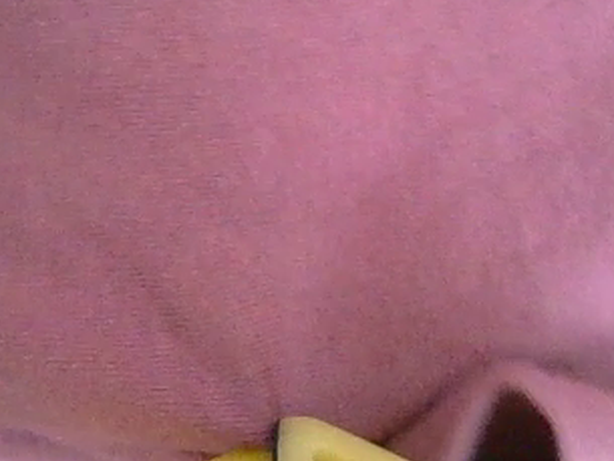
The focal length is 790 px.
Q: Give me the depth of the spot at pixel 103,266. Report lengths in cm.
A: 11.7 cm.
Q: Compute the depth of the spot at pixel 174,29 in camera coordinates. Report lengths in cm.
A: 10.9 cm.
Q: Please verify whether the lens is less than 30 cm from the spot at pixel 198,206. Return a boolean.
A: True
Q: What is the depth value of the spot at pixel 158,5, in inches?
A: 4.2 in.
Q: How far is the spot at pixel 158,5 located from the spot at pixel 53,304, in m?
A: 0.047 m.
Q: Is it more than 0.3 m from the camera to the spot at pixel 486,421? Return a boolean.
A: False
